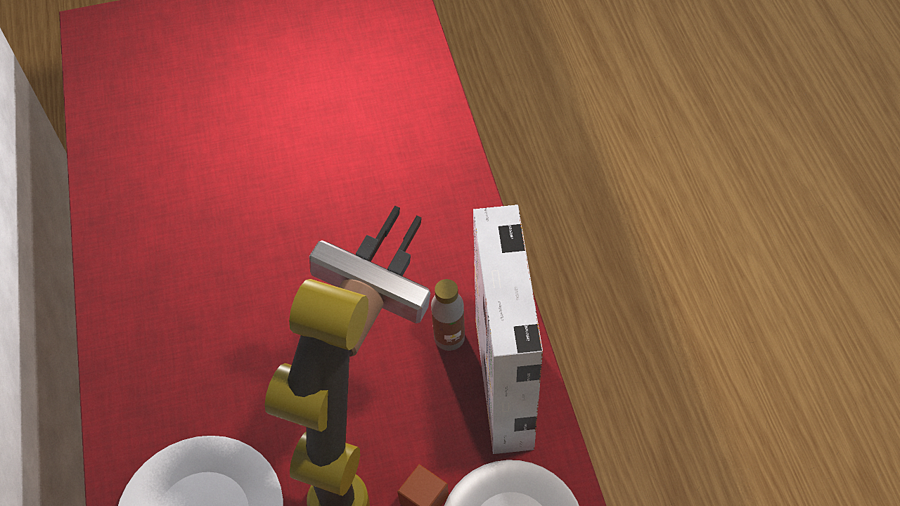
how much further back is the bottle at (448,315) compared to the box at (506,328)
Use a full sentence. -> Measured from the camera, the bottle at (448,315) sits behind the box at (506,328) by 0.22 meters.
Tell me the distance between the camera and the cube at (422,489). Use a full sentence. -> The depth of the cube at (422,489) is 1.30 meters.
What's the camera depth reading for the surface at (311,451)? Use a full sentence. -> The range from the camera to the surface at (311,451) is 1.18 meters.
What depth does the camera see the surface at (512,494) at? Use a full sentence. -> Looking through the camera, the surface at (512,494) is about 1.33 meters away.
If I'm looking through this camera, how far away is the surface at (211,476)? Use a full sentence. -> The depth at the surface at (211,476) is 1.36 meters.
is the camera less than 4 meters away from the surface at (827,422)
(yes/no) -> yes
